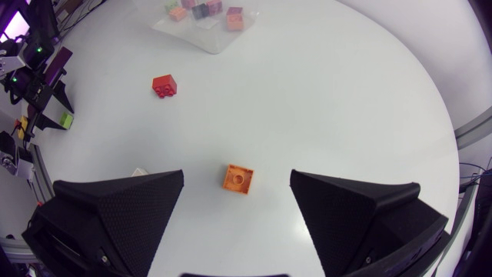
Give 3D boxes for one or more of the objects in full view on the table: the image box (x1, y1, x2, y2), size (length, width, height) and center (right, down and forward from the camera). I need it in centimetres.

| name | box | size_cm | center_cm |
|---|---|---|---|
| orange toy block | [223, 165, 254, 195] | [3.3, 3.2, 2.0] | [-0.9, 5.2, 21.8] |
| red toy block | [152, 75, 177, 98] | [3.3, 2.4, 3.2] | [-12.7, -7.9, 25.0] |

